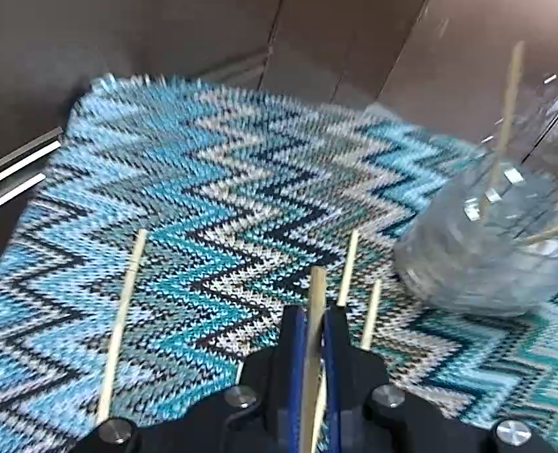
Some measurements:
The distance between the lens and the point at x=366, y=122 is 39.1 centimeters.
The distance from the point at x=12, y=425 to the point at x=366, y=122 is 39.1 centimeters.
Of the two, the point at x=522, y=74 and the point at x=12, y=425, the one nearest the camera is the point at x=12, y=425.
The image puts the point at x=170, y=42 at a depth of 38.8 centimeters.
Seen from the camera, the point at x=403, y=100 lies at a depth of 107.9 centimeters.
A straight line from the point at x=147, y=84 to the point at x=160, y=199 would be 13.9 centimeters long.
The image puts the point at x=160, y=199 at a depth of 28.7 centimeters.
